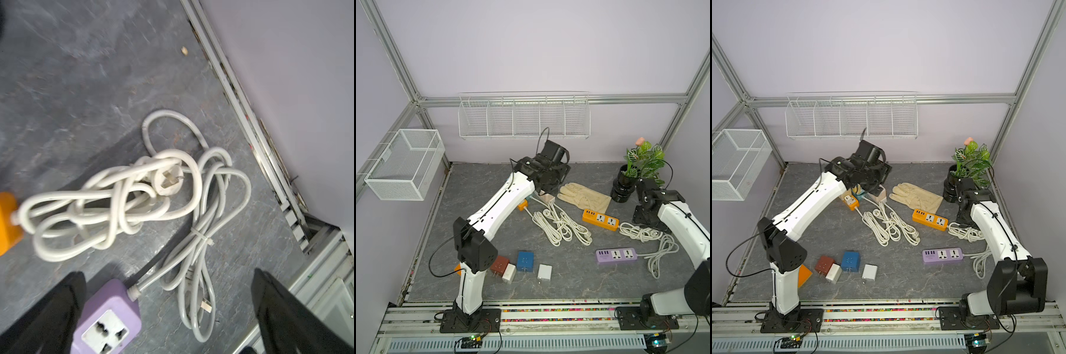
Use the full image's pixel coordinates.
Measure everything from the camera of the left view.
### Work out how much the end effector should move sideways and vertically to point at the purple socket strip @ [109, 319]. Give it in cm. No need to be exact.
Move 6 centimeters left and 12 centimeters down.

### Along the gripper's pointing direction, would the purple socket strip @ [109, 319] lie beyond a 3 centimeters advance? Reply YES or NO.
YES

